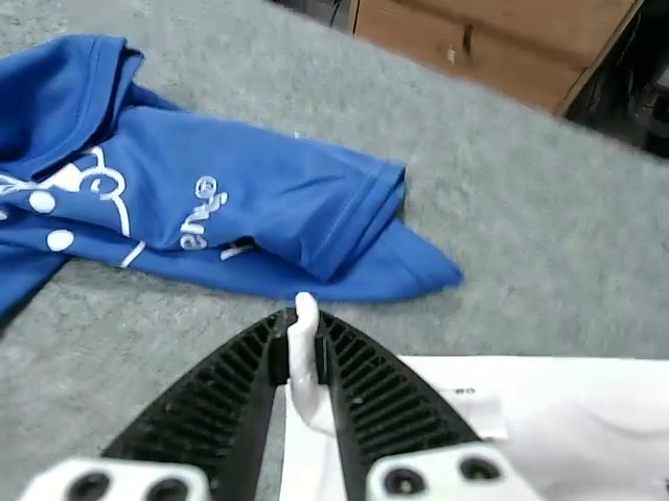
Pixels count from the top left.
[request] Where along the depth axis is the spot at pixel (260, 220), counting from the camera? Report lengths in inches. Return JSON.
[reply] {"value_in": 11.1}
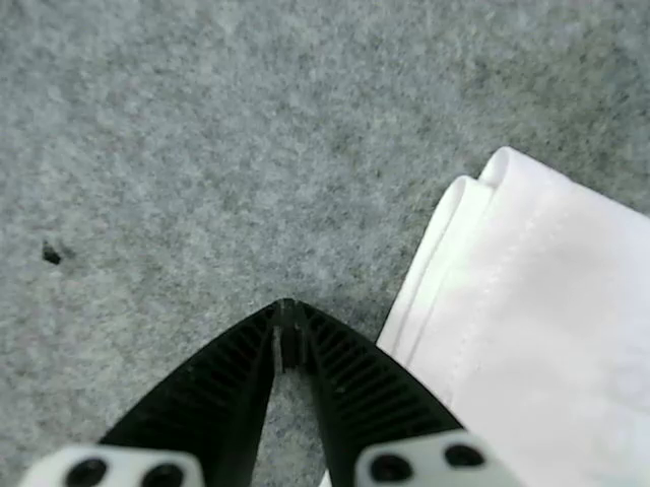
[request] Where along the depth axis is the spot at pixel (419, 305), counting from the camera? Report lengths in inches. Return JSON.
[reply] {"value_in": 4.8}
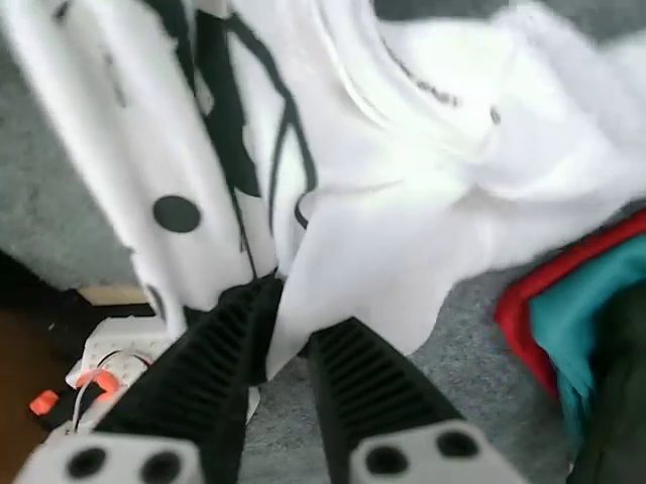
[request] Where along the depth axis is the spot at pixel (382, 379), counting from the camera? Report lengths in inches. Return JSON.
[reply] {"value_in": 3.7}
